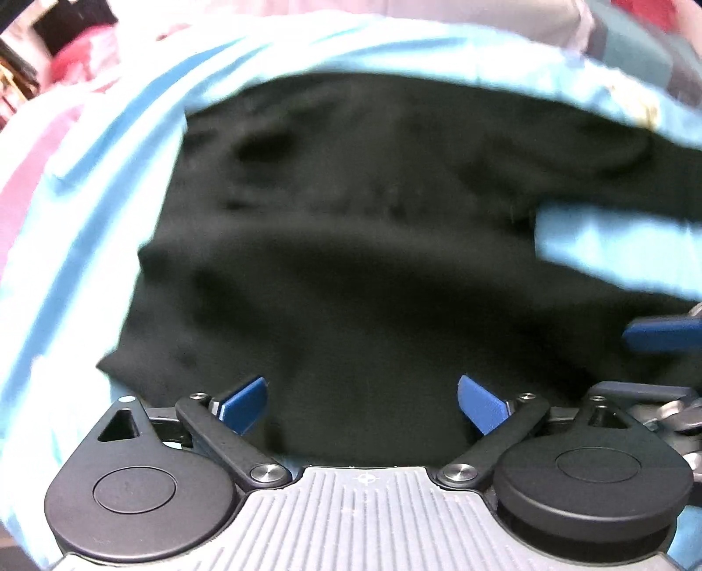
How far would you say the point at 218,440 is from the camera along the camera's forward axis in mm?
72

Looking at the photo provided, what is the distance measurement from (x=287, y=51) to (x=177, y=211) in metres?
0.186

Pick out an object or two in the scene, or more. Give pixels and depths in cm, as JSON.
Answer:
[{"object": "light blue bedsheet", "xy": [88, 228], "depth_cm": 19.1}, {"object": "black pants", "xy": [351, 263], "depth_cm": 16.3}]

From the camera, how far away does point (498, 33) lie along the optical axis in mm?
242

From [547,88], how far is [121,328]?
16.00 inches

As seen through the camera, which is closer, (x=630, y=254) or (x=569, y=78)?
(x=630, y=254)

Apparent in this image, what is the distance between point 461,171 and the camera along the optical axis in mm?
196

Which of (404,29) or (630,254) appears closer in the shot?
(630,254)

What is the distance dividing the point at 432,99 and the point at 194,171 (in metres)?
0.183

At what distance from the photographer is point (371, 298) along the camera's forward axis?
16.2 centimetres

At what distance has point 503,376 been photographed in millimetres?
149

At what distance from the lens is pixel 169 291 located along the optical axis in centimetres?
17.2

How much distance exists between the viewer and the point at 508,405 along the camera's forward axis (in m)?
0.096

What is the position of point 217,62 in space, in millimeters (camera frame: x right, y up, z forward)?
(-144, 234, 241)

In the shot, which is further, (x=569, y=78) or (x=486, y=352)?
(x=569, y=78)

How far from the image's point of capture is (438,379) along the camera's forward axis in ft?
0.495

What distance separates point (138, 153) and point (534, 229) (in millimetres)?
315

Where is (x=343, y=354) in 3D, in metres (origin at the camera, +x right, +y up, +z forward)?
(-0.009, -0.028, 0.157)
